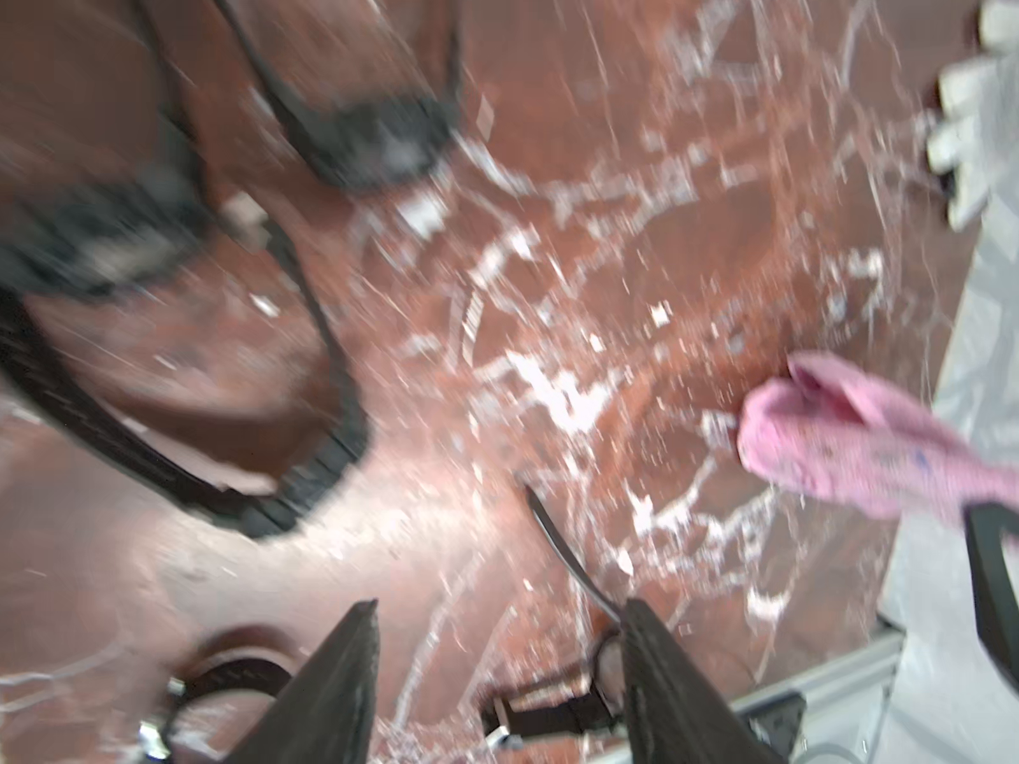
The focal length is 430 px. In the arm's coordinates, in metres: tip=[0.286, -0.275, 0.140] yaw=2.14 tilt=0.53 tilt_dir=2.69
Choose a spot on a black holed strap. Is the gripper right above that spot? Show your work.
Black holed strap: at (7, 332)
Spot straight below the gripper: (382, 440)
Error right in the image ≈ -0.121 m
Error up in the image ≈ 0.055 m
Image right, in the arm's axes = (cos(yaw), sin(yaw)) = (cos(2.14), sin(2.14)) = (-0.539, 0.842)
Image up, in the arm's axes = (-sin(yaw), cos(yaw)) = (-0.842, -0.539)
Move = error right * image right + error up * image up = -0.121 * (-0.539, 0.842) + 0.055 * (-0.842, -0.539) = (0.019, -0.132) m
Target = tip + move = (0.286, -0.275) + (0.019, -0.132) = (0.305, -0.407) m
Distance to move = sqrt(0.019^2 + (-0.132)^2) = 0.133 m
Lined up (within 0.02 m)? 0.133 >= 0.02, so no
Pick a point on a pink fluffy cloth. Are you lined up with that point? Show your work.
Pink fluffy cloth: at (840, 438)
Spot straight below the gripper: (382, 440)
Error right in the image ≈ 0.276 m
Error up in the image ≈ -0.022 m
Image right, in the arm's axes = (cos(yaw), sin(yaw)) = (cos(2.14), sin(2.14)) = (-0.539, 0.842)
Image up, in the arm's axes = (-sin(yaw), cos(yaw)) = (-0.842, -0.539)
Move = error right * image right + error up * image up = 0.276 * (-0.539, 0.842) + (-0.022) * (-0.842, -0.539) = (-0.130, 0.244) m
Target = tip + move = (0.286, -0.275) + (-0.130, 0.244) = (0.156, -0.031) m
Distance to move = sqrt((-0.130)^2 + 0.244^2) = 0.276 m
Lined up (within 0.02 m)? 0.276 >= 0.02, so no
